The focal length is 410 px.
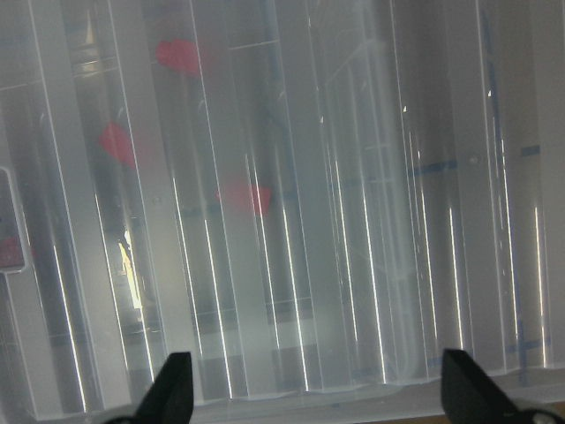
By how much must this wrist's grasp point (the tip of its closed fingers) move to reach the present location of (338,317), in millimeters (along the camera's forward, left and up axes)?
(176, -31, -29)

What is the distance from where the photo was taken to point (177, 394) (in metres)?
0.126

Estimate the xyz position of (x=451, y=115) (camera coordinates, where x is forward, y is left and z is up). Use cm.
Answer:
(31.4, -12.6, 7.2)

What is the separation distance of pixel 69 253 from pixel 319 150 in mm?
223

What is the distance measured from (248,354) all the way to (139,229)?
137 millimetres

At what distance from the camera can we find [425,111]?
314 mm

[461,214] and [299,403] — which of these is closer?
[461,214]

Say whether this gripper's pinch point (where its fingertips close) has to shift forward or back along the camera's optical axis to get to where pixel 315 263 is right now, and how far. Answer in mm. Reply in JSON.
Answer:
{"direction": "forward", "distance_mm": 171}

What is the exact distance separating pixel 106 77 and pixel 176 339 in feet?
0.720

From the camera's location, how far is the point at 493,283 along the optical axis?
328mm

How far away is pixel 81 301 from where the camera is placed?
1.127 ft

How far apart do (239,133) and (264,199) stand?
5.5cm

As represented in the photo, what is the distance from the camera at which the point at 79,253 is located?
0.338 meters

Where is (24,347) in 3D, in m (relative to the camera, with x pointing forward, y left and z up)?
(0.352, 0.229, -0.120)

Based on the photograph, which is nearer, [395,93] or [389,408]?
[395,93]

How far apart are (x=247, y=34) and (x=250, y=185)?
0.116 meters

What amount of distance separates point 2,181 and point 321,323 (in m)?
0.289

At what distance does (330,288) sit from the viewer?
33.3cm

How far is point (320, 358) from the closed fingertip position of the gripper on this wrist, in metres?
0.192

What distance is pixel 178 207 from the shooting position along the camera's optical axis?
1.080 feet

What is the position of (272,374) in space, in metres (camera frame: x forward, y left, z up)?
(0.343, 0.013, -0.139)

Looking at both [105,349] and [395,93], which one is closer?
[395,93]

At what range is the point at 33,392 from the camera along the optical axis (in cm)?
35.7

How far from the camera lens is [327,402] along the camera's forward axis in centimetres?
34.3

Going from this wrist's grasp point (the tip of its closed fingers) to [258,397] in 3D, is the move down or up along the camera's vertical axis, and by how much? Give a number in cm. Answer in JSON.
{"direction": "down", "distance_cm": 9.9}
